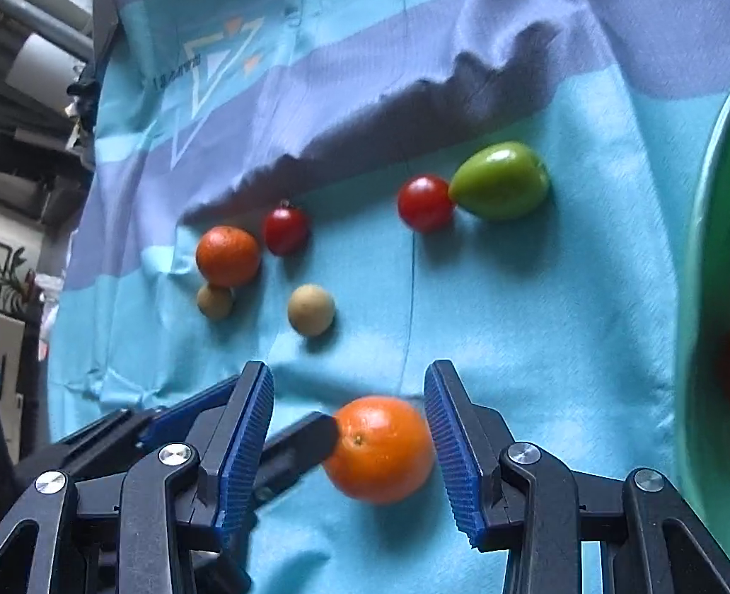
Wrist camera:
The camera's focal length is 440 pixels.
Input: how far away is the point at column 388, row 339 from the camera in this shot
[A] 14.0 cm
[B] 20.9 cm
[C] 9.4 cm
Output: B
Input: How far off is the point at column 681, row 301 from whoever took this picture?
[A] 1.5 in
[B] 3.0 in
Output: B
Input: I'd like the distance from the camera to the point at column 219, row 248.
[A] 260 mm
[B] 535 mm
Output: A
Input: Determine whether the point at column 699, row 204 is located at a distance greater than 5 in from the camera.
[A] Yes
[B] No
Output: B
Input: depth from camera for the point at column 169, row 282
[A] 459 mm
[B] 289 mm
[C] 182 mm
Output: B
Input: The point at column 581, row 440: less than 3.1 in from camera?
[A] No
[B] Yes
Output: A
